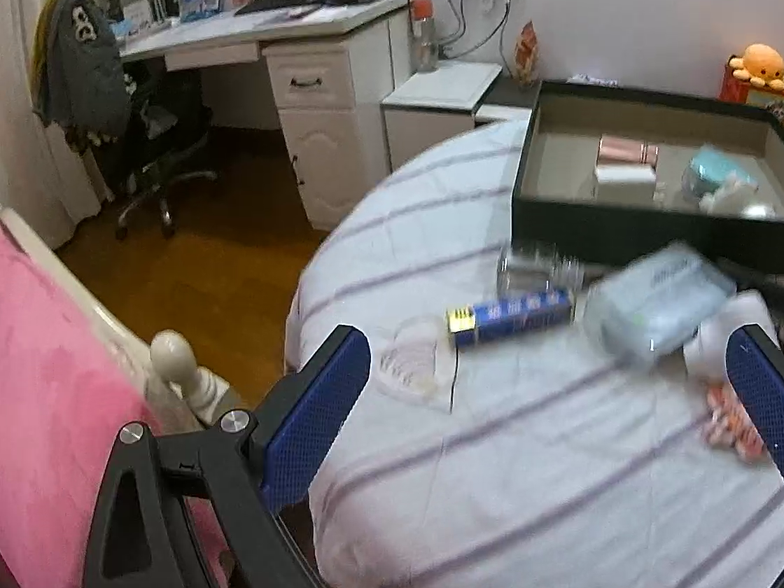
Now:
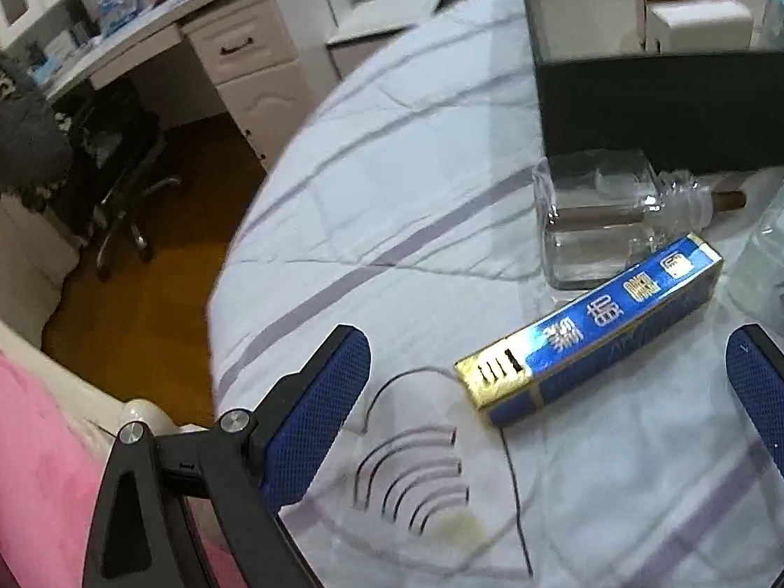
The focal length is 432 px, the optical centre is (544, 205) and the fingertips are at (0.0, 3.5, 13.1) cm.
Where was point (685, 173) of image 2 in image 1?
[577, 261]
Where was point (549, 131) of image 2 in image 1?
[515, 229]
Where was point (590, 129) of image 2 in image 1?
[539, 230]
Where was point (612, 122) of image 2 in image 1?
[546, 229]
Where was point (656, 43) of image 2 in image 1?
[594, 188]
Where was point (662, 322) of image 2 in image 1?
[541, 321]
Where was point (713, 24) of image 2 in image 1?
[629, 183]
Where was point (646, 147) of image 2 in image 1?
[560, 242]
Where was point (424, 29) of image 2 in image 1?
[467, 140]
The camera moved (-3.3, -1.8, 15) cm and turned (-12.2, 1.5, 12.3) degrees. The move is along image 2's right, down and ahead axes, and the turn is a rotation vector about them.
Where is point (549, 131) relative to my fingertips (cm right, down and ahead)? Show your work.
In image 1: (515, 229)
Lens distortion: small
Without the rotation = (515, 229) rotated by (12.2, -1.5, -12.3) degrees = (499, 144)
Parallax in x = 499 - 549 = -50 px
Pixels from centre = 499 - 544 = -45 px
Depth = (focal length * move right - pixels from centre * move ahead) / parallax = (432 * (-3.3) - (-45) * 15) / (-50) = (-1425.6 - (-675)) / (-50) = -750.6 / (-50) = 15.0 cm
Right of the camera = (x - centre x) * depth / focal length = (549 - 544) * 15.0 / 432 = 0.2 cm
Down from the camera = (y - centre y) * depth / focal length = (131 - 205) * 15.0 / 432 = -2.6 cm
From the fingertips = (right, down, depth) - fingertips = (0.2, -2.6, 15.0) - (0.0, 3.5, 13.1) = (0.2, -6.1, 1.9) cm
Would closing now pinch that exact spot? no
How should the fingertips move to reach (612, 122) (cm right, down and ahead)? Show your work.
In image 1: (546, 229)
Lens distortion: small
Without the rotation = (546, 229) rotated by (12.2, -1.5, -12.3) degrees = (530, 137)
Parallax in x = 530 - 612 = -82 px
Pixels from centre = 530 - 544 = -14 px
Depth = (focal length * move right - pixels from centre * move ahead) / parallax = (432 * (-3.3) - (-14) * 15) / (-82) = (-1425.6 - (-210)) / (-82) = -1215.6 / (-82) = 14.8 cm
Right of the camera = (x - centre x) * depth / focal length = (612 - 544) * 14.8 / 432 = 2.3 cm
Down from the camera = (y - centre y) * depth / focal length = (122 - 205) * 14.8 / 432 = -2.8 cm
From the fingertips = (right, down, depth) - fingertips = (2.3, -2.8, 14.8) - (0.0, 3.5, 13.1) = (2.3, -6.3, 1.7) cm
Would closing now pinch that exact spot? no
